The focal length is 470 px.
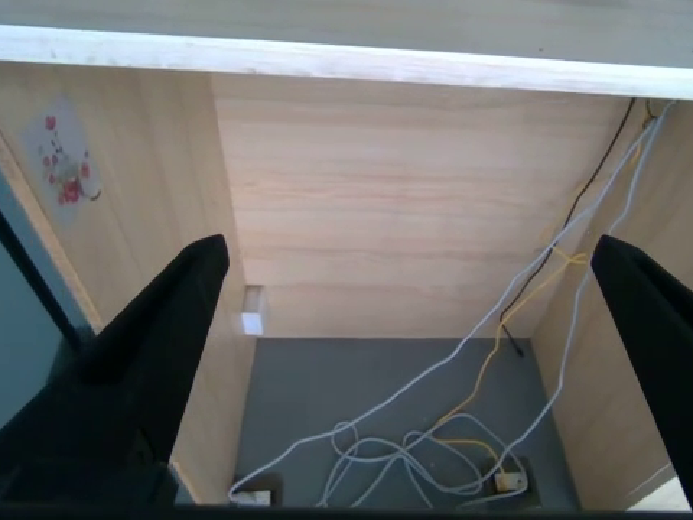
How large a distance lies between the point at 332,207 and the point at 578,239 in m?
0.525

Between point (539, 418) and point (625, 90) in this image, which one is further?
point (539, 418)

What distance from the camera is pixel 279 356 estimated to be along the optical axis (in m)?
1.225

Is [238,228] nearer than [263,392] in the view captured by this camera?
Yes

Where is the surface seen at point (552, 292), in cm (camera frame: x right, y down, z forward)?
(49.6, 7.9, 112.8)

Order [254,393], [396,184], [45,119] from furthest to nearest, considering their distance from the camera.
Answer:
[254,393] → [396,184] → [45,119]

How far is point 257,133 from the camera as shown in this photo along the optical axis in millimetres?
840

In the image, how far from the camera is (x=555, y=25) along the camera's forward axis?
29.6 centimetres

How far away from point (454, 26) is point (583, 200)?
30.25 inches

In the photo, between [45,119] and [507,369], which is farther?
[507,369]

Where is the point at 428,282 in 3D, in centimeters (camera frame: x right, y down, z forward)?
(19.4, 5.4, 111.2)

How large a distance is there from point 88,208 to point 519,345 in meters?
1.096

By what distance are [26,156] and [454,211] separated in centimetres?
75.8

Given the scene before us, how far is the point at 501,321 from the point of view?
1.196 m

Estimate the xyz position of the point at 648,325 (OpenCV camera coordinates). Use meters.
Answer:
(0.066, 0.014, 0.101)

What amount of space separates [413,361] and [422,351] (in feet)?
0.124

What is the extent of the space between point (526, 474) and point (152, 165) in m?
0.981

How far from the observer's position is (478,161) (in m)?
0.882

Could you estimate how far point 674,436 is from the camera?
0.091m

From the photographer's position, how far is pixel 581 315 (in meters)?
1.018

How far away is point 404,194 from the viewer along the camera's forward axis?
93.6cm

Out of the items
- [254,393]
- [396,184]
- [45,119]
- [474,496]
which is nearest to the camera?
[45,119]

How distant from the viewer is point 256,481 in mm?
1043
